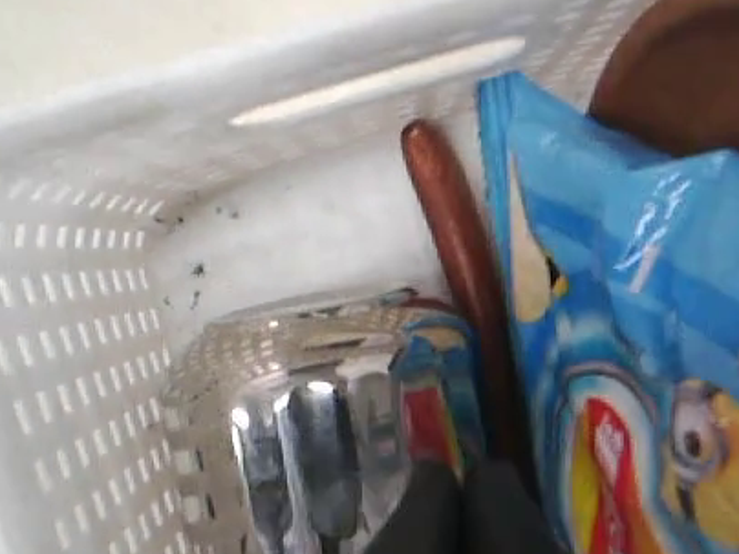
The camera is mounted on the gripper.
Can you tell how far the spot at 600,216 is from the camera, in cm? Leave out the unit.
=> 14.9
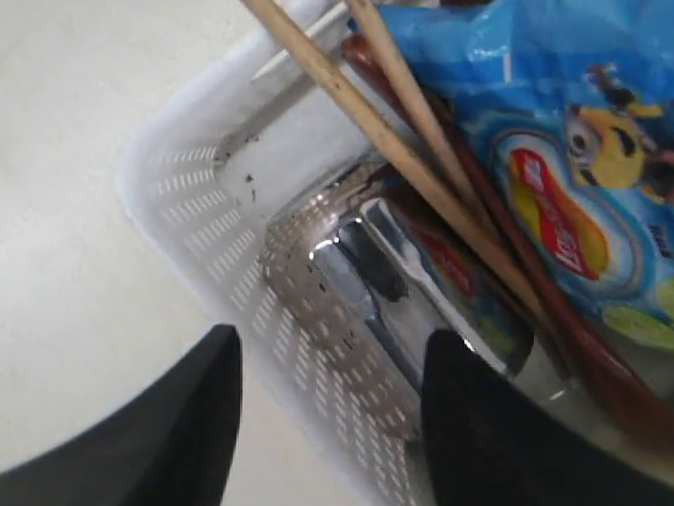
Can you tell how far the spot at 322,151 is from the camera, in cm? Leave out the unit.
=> 23.8
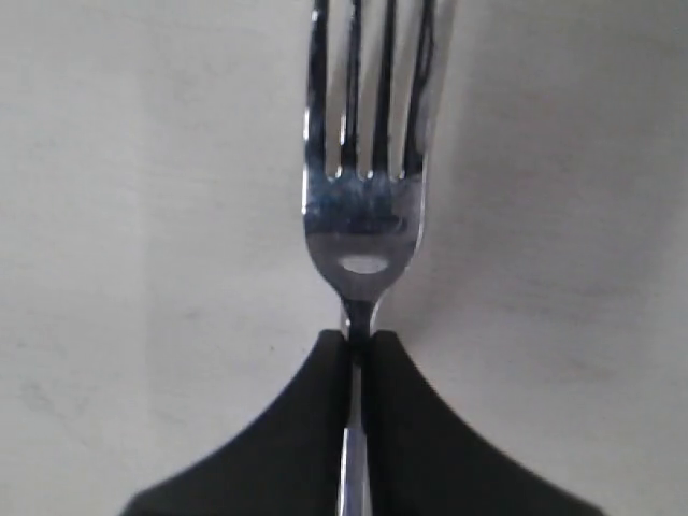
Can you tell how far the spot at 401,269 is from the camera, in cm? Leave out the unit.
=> 11.3
